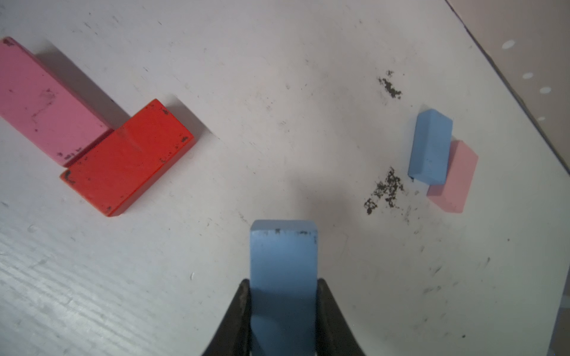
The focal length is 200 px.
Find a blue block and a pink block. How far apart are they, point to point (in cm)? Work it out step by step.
Blue block: at (282, 240), depth: about 8.3 cm
Pink block: at (448, 195), depth: about 18.3 cm
Offset across the image: about 15.2 cm
Depth offset = 18.3 - 8.3 = 10.0 cm
Total distance = sqrt(offset across the image^2 + depth offset^2) = sqrt(15.2^2 + 10.0^2) = 18.2 cm
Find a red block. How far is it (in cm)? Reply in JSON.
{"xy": [125, 163], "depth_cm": 10.9}
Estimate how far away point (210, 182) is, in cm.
13.5
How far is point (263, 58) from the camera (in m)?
0.154
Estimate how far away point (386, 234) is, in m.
0.176
